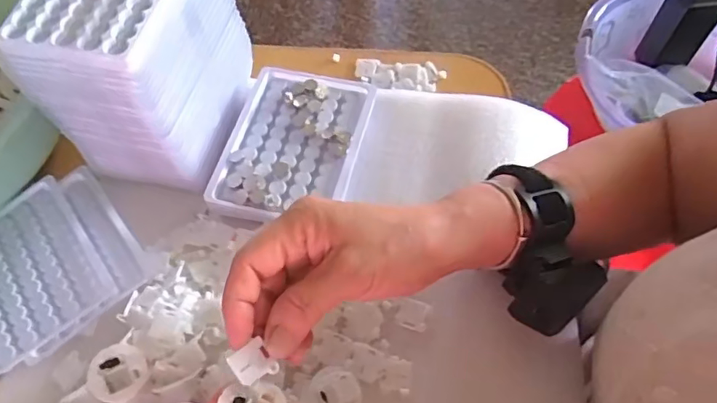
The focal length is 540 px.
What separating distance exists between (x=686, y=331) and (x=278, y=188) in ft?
0.859

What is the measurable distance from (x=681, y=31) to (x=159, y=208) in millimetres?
655

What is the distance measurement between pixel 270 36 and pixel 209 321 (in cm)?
122.8

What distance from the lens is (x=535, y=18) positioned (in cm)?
147.9

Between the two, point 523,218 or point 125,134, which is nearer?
point 523,218

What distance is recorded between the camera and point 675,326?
0.835 feet

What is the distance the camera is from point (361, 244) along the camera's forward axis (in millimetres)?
283

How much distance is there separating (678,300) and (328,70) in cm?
33.7

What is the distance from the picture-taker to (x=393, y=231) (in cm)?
28.7

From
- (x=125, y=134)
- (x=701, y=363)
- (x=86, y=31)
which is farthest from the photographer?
(x=125, y=134)

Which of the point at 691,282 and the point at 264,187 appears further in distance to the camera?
the point at 264,187

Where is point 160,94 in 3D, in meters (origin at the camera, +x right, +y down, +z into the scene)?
(-0.122, -0.065, 0.334)

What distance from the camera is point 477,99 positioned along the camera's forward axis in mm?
440

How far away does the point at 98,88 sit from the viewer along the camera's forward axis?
1.063 ft

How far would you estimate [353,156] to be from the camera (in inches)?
15.87

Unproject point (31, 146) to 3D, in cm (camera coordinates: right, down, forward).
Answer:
(-24.2, -4.1, 40.3)

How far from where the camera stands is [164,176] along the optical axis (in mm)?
411

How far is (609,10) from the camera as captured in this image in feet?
2.385

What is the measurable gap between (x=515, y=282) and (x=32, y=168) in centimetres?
35.9

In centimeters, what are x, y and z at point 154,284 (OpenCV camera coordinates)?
(-14.1, 5.7, 37.5)

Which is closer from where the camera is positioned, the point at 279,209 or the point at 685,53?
the point at 279,209

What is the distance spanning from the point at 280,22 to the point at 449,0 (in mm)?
483

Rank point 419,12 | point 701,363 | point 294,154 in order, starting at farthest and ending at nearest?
point 419,12 → point 294,154 → point 701,363
